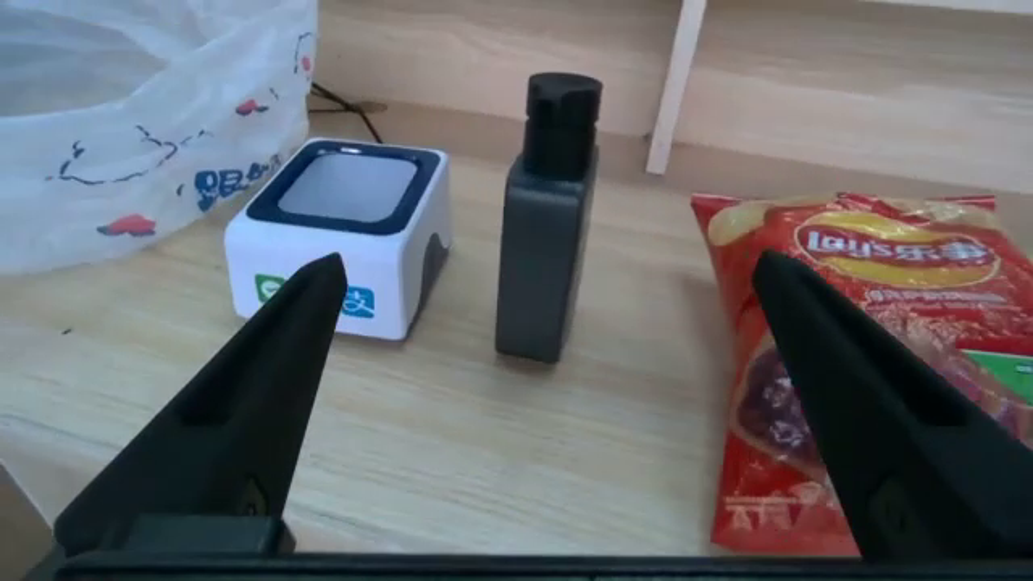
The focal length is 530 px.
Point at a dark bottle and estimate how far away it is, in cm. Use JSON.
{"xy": [551, 183], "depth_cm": 21.5}
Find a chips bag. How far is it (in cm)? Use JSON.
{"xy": [924, 260], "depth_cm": 24.6}
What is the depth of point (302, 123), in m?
0.422
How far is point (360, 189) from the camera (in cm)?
29.7
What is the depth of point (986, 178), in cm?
49.7
